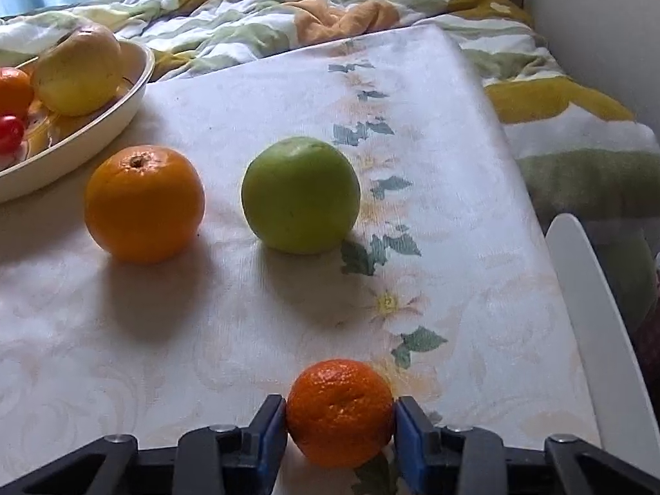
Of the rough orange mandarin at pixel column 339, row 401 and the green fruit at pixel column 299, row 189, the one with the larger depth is the green fruit.
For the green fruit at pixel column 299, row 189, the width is 2.0 inches.
